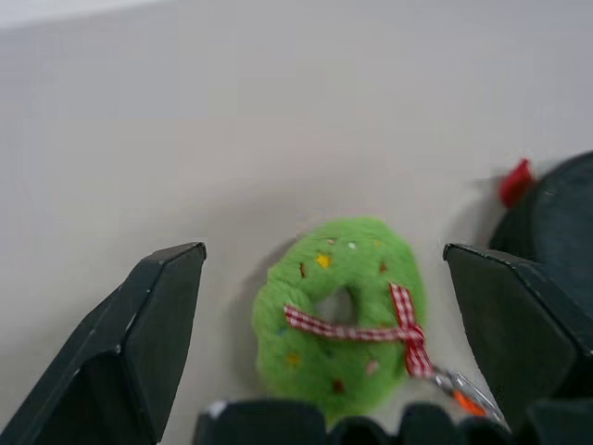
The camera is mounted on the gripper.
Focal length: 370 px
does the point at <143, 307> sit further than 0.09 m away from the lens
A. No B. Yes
A.
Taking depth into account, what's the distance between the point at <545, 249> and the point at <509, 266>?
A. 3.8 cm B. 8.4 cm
B.
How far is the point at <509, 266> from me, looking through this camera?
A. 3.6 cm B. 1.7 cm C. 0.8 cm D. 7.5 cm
D.
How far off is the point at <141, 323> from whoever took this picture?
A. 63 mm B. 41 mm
A.
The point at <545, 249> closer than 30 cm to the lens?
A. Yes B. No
A.
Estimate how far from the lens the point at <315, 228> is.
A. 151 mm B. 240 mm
A.
